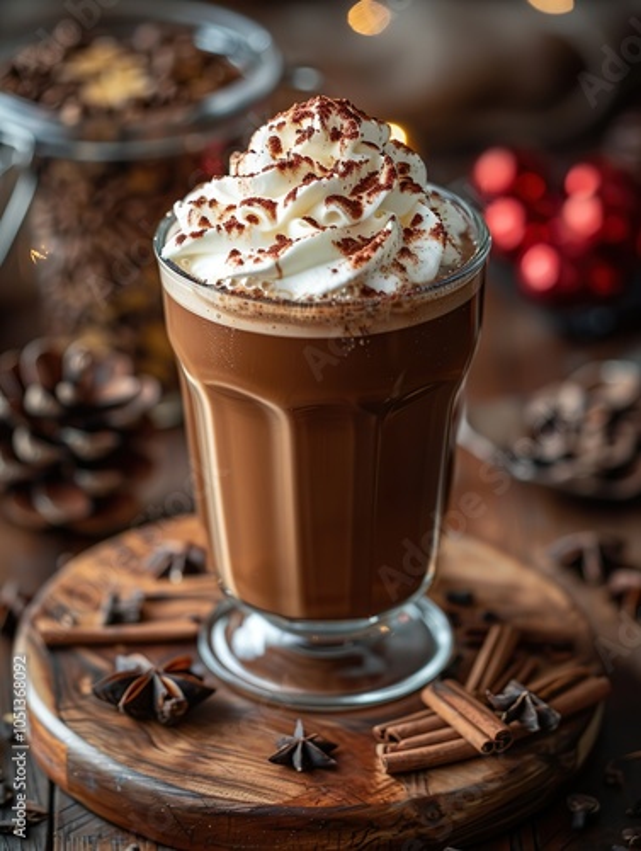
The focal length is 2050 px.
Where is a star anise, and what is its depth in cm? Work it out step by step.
Location: (153, 688)
Endpoints: (94, 685), (215, 690)
Size in pixels = sqrt((215 - 94)**2 + (690 - 685)**2) = 121 px
Actual size ~ 3.3 cm
Depth = focal length * actual size / size in pixels = 2050 * 3.3 / 121 = 55.9 cm
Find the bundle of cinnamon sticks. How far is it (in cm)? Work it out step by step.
Location: (471, 710)
Endpoints: (378, 753), (584, 666)
Size in pixels = sqrt((584 - 378)**2 + (753 - 666)**2) = 224 px
Actual size ~ 6.0 cm
Depth = focal length * actual size / size in pixels = 2050 * 6.0 / 224 = 54.9 cm
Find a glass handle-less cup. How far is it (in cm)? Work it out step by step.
Location: (323, 474)
Endpoints: (318, 708), (441, 193)
Size in pixels = sqrt((441 - 318)**2 + (708 - 193)**2) = 529 px
Actual size ~ 14.0 cm
Depth = focal length * actual size / size in pixels = 2050 * 14.0 / 529 = 54.3 cm
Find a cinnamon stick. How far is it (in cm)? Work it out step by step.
Location: (468, 751)
Endpoints: (385, 770), (609, 688)
Size in pixels = sqrt((609 - 385)**2 + (770 - 688)**2) = 239 px
Actual size ~ 6.3 cm
Depth = focal length * actual size / size in pixels = 2050 * 6.3 / 239 = 54.0 cm
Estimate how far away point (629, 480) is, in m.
0.683
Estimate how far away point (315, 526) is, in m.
0.544
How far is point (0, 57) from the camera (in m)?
0.724
